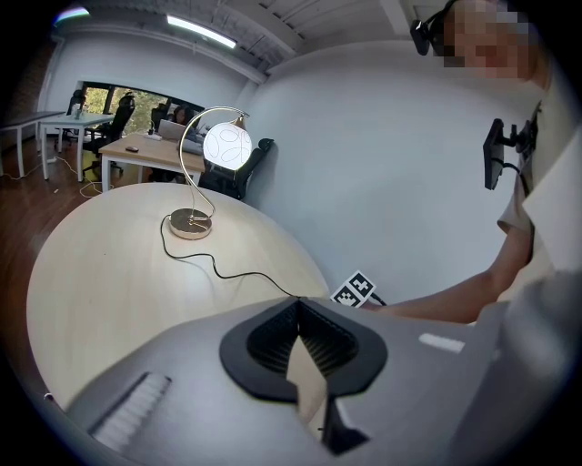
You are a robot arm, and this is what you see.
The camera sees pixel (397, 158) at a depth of 65.4 cm.
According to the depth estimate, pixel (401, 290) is 62.8 cm from the camera.
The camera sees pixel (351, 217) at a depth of 86.1 cm.
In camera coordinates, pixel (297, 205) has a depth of 118.3 cm.
